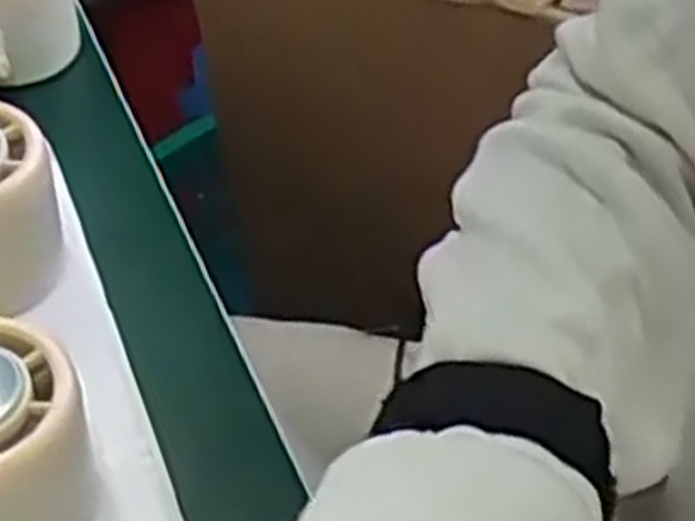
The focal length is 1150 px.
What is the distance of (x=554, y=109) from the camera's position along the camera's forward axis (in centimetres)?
36.6

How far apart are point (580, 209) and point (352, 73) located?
0.863ft

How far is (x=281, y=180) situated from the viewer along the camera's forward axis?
23.59 inches

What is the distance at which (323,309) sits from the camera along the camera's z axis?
0.639 meters

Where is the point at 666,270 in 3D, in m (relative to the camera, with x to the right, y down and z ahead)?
(0.094, 0.003, 0.337)

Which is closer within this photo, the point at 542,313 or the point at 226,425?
the point at 542,313

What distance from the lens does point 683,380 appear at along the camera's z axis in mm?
326

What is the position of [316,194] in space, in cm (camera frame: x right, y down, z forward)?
(-1.6, -3.5, 60.4)

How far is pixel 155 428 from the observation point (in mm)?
370

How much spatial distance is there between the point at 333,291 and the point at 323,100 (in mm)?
108

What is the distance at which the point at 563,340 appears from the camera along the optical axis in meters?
0.306

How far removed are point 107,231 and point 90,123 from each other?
0.076 m

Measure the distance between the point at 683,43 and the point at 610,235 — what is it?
0.060 meters

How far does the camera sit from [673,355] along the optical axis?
0.329m

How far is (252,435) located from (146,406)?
3.9 centimetres

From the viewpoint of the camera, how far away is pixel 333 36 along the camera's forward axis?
593 millimetres

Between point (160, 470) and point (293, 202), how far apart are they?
263 mm

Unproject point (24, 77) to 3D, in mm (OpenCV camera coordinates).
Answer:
(-135, -77, 485)

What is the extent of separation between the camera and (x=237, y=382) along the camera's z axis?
38.1 centimetres
